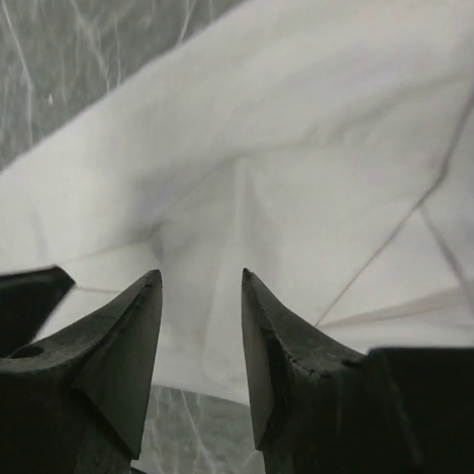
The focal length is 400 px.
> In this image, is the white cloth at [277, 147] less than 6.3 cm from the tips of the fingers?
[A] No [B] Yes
A
